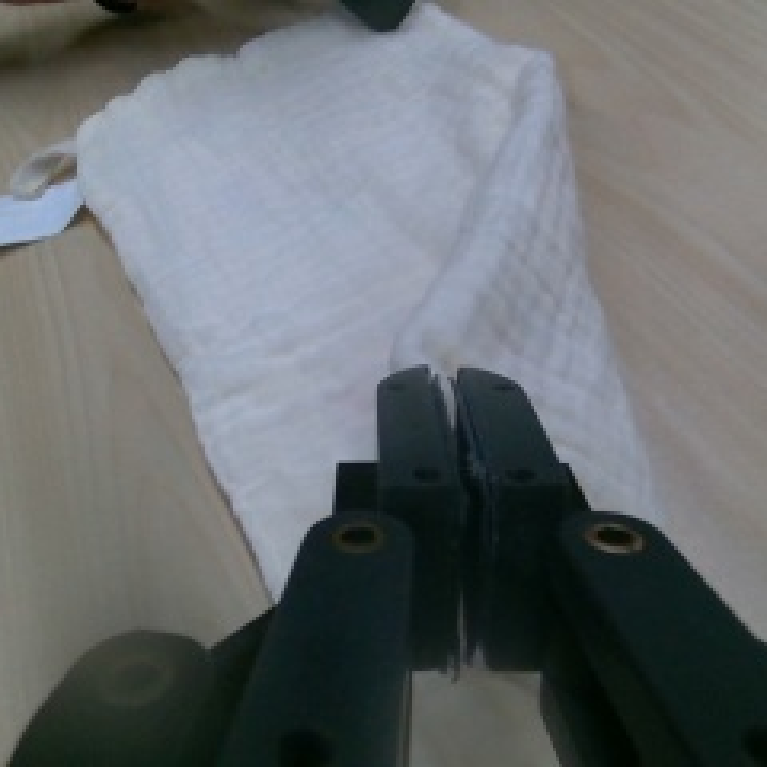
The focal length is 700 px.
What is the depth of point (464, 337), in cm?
15.8
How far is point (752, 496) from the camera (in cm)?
14.6
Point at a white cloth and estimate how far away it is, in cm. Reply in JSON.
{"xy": [324, 177], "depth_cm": 22.9}
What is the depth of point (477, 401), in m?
0.093
